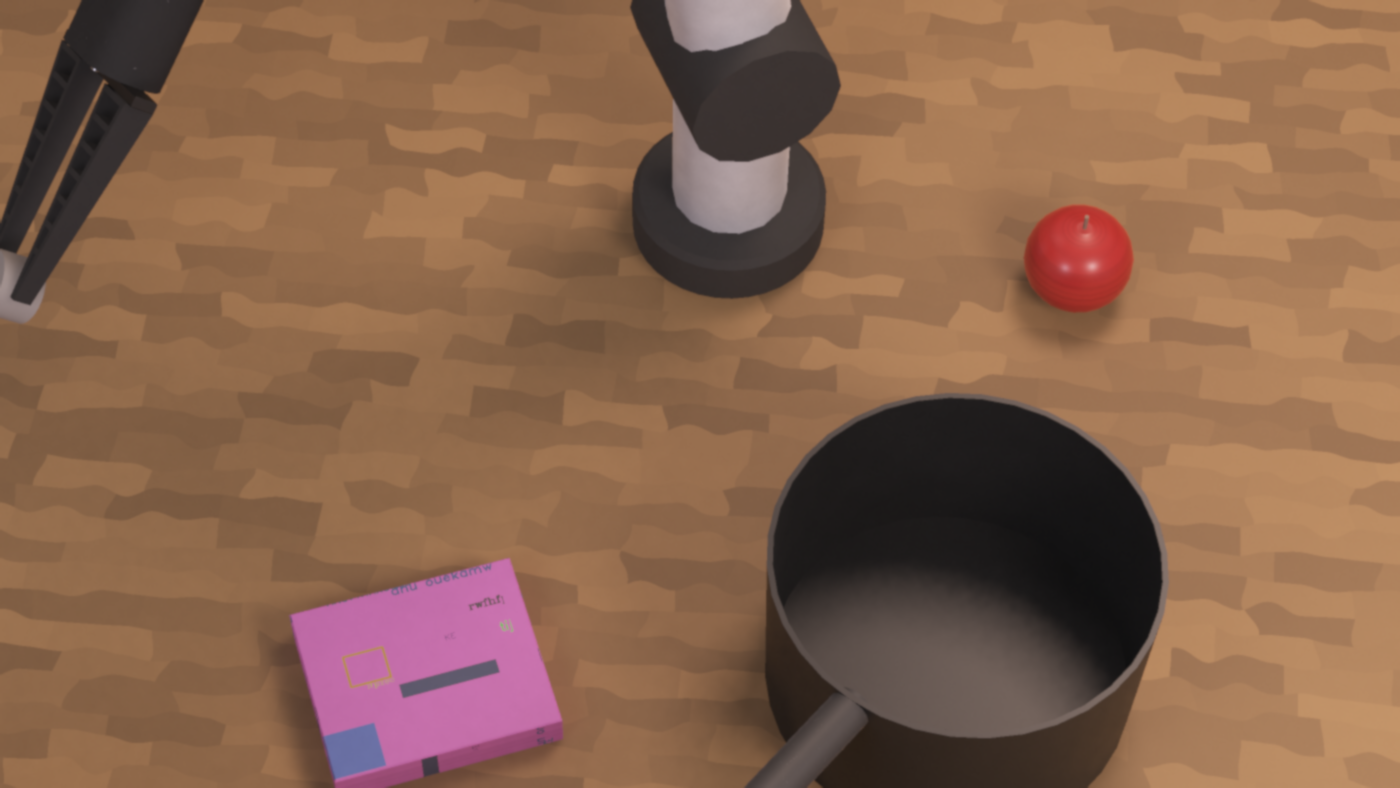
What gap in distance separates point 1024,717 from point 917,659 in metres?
0.064

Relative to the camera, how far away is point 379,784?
150.1 centimetres

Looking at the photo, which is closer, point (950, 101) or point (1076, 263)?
point (1076, 263)

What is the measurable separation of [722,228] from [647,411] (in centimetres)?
11.5

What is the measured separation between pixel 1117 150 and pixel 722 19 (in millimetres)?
340

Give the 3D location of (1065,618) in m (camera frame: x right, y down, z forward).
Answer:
(0.195, 0.120, 1.564)

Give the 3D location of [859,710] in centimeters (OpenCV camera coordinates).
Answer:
(7.7, 15.2, 140.8)

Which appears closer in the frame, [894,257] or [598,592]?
[598,592]

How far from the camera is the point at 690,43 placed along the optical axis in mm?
1540

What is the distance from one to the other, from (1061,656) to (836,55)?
435 mm

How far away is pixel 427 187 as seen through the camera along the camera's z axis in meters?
1.728

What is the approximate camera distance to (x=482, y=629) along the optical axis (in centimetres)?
153.5

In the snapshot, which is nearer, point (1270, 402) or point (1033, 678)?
point (1033, 678)

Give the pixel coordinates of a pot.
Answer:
(957, 601)

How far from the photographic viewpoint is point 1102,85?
70.08 inches

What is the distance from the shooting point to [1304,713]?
153.8 centimetres

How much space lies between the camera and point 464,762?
1.510 m

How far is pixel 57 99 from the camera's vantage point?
1.519 m
